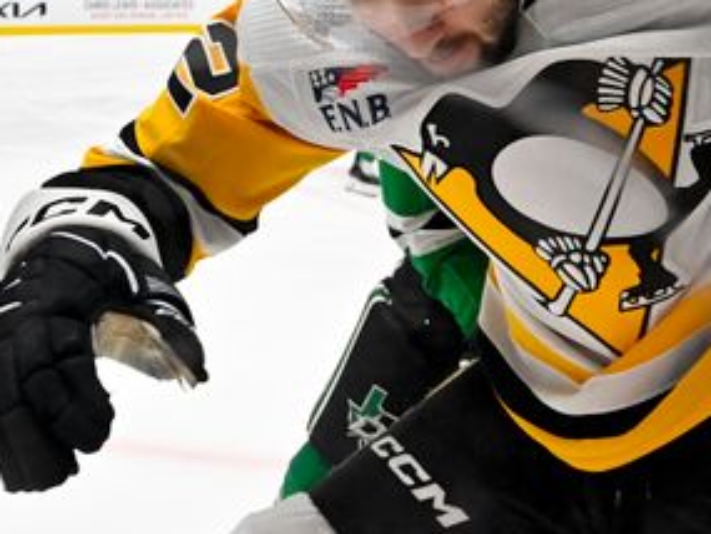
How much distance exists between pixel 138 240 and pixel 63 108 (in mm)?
7719

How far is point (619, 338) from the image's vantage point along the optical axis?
1332 mm

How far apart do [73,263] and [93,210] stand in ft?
0.25

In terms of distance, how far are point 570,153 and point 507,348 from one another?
26cm

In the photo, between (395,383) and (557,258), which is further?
(395,383)

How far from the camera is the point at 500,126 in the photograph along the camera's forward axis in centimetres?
125

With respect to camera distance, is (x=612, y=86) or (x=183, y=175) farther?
(x=183, y=175)

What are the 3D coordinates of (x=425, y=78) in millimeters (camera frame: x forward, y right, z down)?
(1257, 56, -151)

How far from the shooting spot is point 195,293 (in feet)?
14.3

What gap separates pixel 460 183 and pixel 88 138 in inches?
254

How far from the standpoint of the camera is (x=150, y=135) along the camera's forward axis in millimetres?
1474

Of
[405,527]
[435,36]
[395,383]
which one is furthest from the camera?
[395,383]

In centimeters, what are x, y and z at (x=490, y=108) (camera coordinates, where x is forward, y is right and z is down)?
(124, 11, -13)

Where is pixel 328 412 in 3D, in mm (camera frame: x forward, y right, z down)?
(2208, -37, 203)

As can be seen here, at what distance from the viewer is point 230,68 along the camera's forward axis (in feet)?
4.72

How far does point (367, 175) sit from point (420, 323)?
350 centimetres

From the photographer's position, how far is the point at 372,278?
463cm

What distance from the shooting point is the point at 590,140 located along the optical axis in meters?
1.24

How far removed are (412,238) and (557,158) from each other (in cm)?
80

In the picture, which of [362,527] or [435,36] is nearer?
[435,36]

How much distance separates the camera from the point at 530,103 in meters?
1.23

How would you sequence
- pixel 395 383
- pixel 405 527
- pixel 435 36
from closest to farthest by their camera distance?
pixel 435 36, pixel 405 527, pixel 395 383

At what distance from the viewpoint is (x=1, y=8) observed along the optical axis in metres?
15.0
